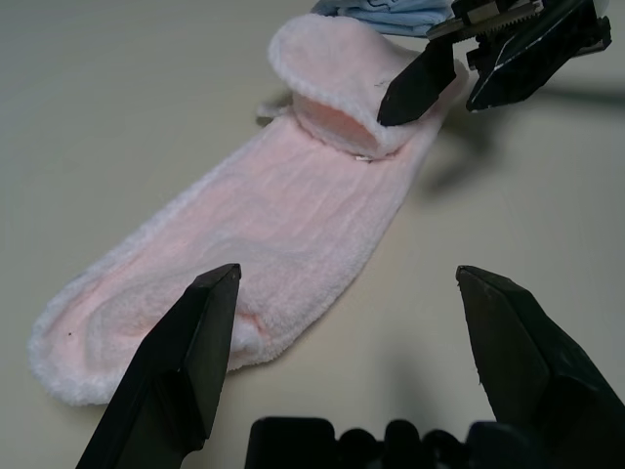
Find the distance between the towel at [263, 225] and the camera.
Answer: 0.222 m.
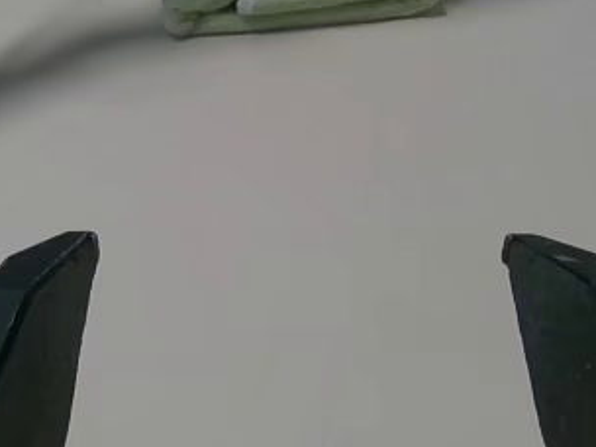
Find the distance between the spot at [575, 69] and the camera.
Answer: 0.416 m.
